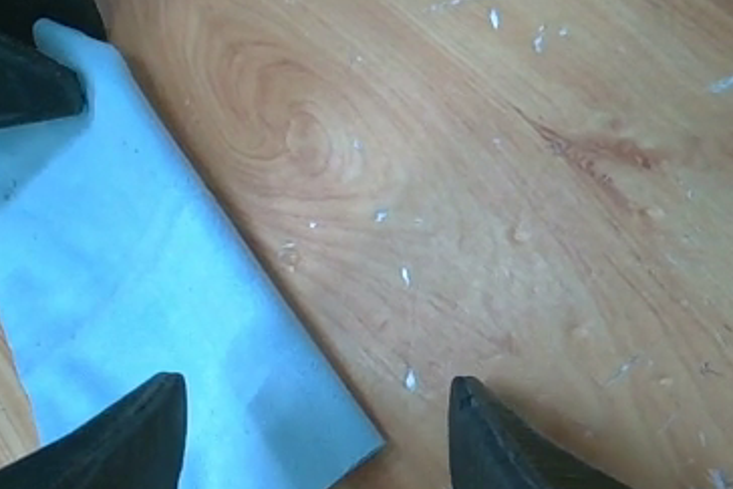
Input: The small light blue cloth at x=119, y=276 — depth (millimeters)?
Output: 193
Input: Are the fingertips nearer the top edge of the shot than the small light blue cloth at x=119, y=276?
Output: no
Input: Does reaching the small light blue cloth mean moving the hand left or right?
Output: left
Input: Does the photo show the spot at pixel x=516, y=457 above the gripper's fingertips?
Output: no
